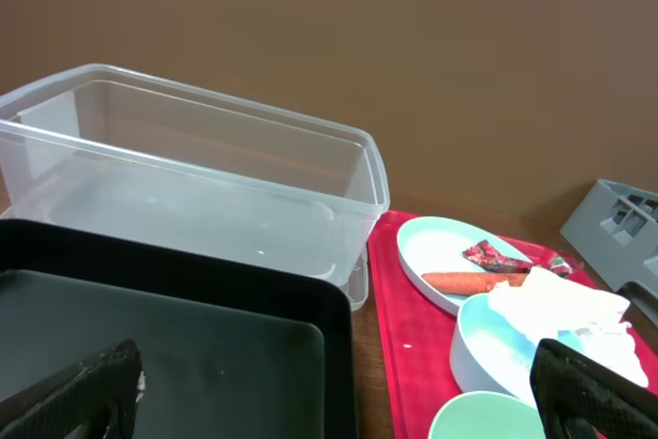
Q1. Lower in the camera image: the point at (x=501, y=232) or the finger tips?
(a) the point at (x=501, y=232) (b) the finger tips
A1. b

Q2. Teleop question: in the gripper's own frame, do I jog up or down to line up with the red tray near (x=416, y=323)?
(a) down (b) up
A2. a

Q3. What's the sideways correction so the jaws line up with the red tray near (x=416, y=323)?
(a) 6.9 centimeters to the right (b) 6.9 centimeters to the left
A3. a

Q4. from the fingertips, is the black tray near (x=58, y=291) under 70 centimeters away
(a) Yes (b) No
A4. a

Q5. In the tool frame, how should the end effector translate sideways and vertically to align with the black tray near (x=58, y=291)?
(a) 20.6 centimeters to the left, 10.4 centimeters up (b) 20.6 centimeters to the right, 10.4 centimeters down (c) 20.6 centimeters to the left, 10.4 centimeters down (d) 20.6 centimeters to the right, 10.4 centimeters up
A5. c

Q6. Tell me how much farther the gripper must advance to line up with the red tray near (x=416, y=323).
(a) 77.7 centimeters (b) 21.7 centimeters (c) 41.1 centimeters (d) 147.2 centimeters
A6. b

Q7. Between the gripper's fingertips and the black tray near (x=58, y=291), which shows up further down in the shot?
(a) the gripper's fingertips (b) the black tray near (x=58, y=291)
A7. a

